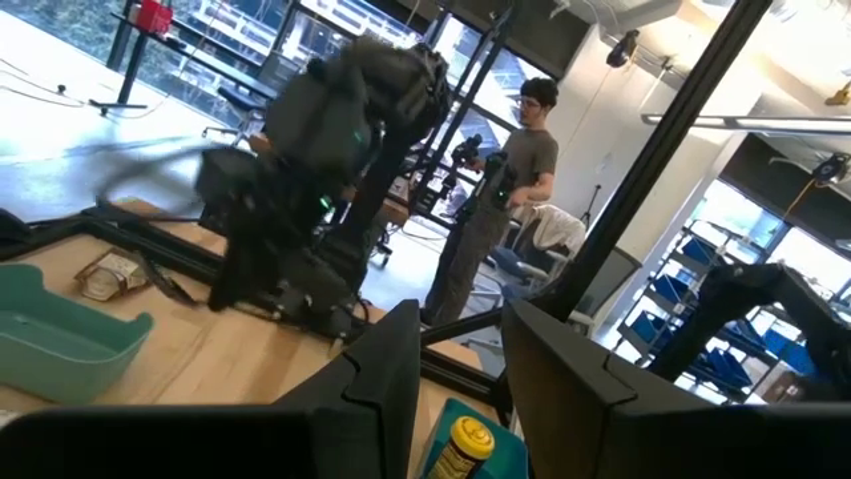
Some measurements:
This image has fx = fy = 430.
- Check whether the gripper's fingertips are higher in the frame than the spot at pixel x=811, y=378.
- yes
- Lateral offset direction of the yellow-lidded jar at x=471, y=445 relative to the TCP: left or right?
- right
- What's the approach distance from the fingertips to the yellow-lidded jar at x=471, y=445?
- 26.0 cm
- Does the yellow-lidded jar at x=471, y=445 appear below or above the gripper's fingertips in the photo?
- below
